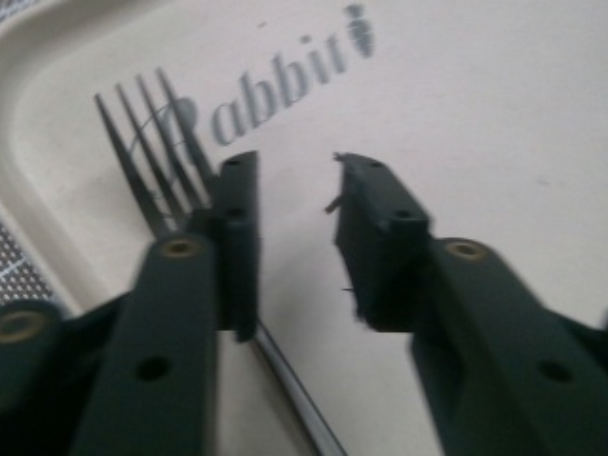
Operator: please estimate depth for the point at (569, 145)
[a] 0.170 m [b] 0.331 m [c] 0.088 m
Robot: [a] 0.170 m
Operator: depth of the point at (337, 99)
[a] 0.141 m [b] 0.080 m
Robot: [a] 0.141 m
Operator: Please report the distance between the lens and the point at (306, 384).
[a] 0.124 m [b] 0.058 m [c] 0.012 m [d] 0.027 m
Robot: [a] 0.124 m
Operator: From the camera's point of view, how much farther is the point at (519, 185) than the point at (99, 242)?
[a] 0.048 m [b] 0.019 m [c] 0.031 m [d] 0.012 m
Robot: [a] 0.048 m
